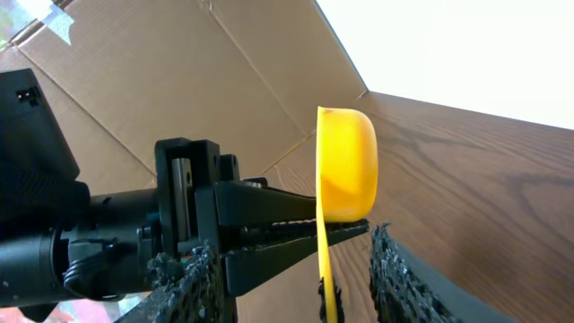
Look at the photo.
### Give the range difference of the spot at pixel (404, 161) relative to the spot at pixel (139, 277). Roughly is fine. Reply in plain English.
Measured from the camera, the spot at pixel (404, 161) sits behind the spot at pixel (139, 277) by 363 millimetres.

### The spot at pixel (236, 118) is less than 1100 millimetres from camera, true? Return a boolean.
True

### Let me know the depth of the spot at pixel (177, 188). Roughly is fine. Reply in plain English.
The distance between the lens and the spot at pixel (177, 188) is 135 millimetres.

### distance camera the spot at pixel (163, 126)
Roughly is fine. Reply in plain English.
The z-distance from the camera to the spot at pixel (163, 126) is 735 millimetres.

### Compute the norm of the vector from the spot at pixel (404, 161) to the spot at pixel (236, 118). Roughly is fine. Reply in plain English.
The 3D distance between the spot at pixel (404, 161) and the spot at pixel (236, 118) comes to 446 millimetres.

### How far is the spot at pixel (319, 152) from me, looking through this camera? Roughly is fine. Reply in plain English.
As far as I can tell, the spot at pixel (319, 152) is 137 millimetres from the camera.

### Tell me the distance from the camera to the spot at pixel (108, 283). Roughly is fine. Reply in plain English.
From the lens, the spot at pixel (108, 283) is about 138 millimetres away.

